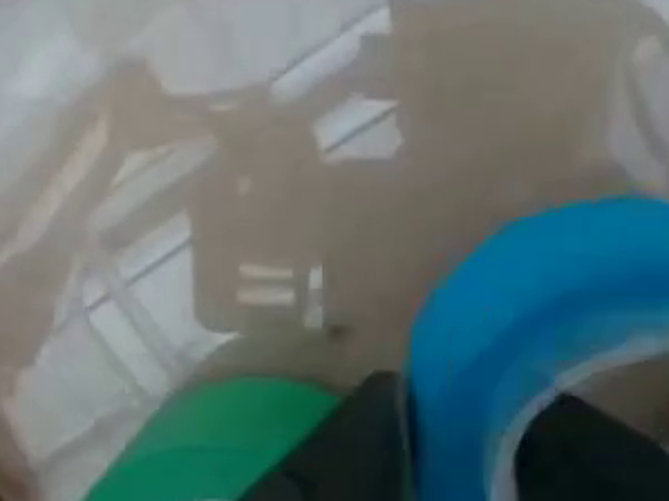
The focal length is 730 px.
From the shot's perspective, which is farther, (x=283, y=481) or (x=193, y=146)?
(x=193, y=146)

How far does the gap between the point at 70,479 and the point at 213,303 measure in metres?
0.050

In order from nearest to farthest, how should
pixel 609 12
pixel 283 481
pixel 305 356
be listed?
pixel 283 481, pixel 609 12, pixel 305 356

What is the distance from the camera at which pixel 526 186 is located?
4.63 inches

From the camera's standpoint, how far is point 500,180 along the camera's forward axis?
118mm

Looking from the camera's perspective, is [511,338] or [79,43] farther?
[79,43]

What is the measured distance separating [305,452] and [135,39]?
7.8cm

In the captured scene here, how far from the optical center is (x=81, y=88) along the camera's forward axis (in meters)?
0.126

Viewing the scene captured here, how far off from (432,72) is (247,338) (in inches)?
2.25

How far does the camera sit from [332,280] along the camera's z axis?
127 millimetres

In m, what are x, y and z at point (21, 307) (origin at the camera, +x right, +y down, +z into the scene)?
(-0.058, 0.011, 0.139)

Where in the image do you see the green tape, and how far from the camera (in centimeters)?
[198, 475], 10.3 centimeters

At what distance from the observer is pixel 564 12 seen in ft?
0.361

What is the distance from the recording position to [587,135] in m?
0.114

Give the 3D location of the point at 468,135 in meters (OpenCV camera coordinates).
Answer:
(0.022, -0.019, 0.117)

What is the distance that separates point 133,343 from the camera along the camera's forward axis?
0.450 ft

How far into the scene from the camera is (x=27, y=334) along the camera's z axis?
0.460 feet

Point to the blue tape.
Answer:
(645,374)

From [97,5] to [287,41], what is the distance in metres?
0.032
